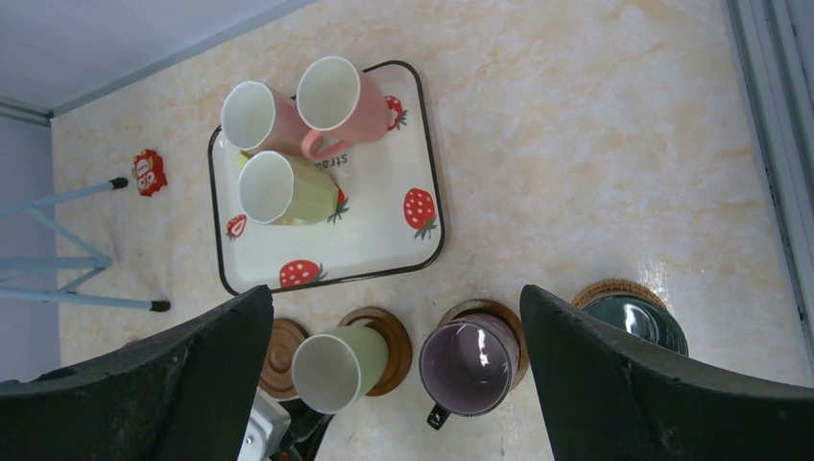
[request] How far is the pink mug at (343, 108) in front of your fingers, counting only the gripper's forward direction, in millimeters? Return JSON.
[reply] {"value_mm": 345}
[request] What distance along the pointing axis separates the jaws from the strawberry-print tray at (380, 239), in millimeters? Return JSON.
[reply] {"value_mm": 258}
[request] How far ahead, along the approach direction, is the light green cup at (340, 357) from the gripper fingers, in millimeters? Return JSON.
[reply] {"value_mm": 113}
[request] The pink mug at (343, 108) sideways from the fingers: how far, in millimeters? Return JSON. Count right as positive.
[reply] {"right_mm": -70}
